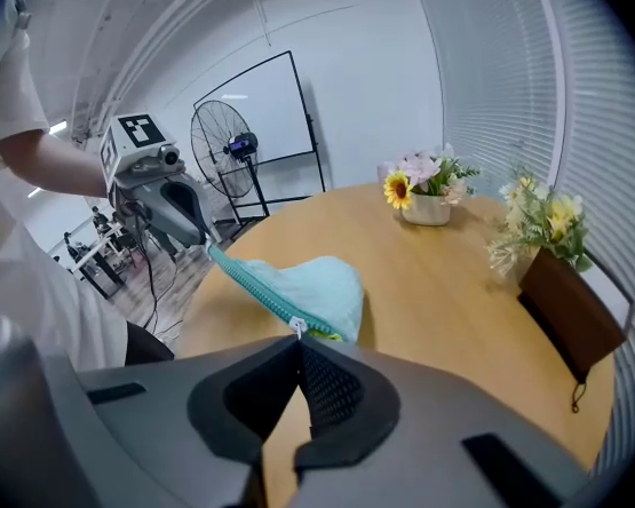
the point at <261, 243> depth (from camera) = 49.8 centimeters
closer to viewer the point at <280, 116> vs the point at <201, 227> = The point at <201, 227>
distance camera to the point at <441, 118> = 111.7 centimeters
